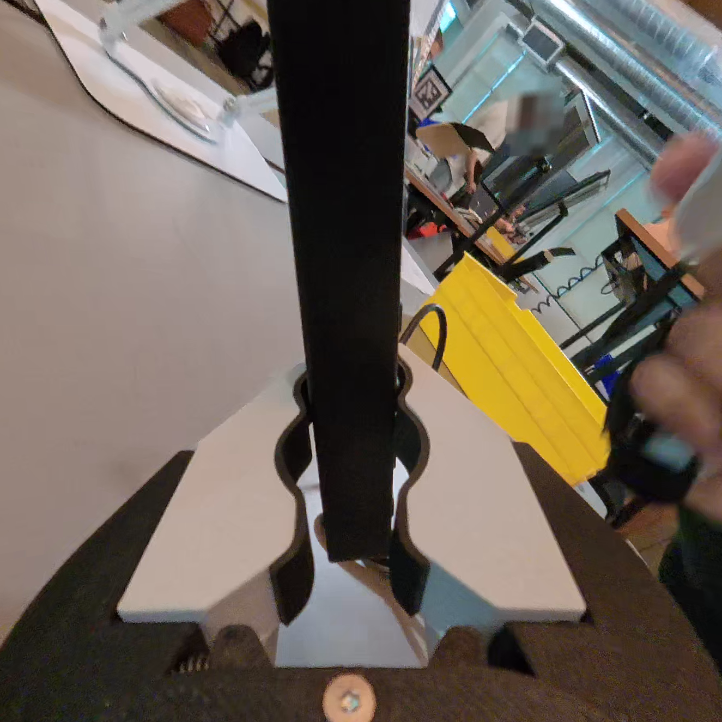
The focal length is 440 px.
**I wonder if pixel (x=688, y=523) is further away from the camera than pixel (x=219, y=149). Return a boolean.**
False

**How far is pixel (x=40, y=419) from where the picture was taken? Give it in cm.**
15.3

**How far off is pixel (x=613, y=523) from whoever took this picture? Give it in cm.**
173.6

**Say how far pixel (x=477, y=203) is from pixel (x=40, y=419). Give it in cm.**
418.7

